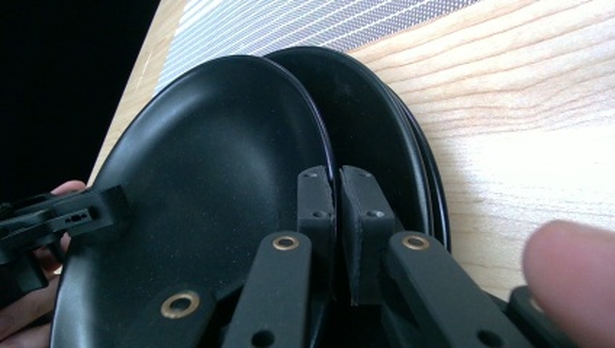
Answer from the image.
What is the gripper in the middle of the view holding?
The rim of a black plate
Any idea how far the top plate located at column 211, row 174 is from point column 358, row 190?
14.2 cm
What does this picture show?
Gripper jaws close on the rim of a dark plate above other dark plates on a light wood table, with a woven placemat behind and a person's fingers at the edges.
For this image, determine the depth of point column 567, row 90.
11.0 cm
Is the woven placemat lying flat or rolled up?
Lying flat
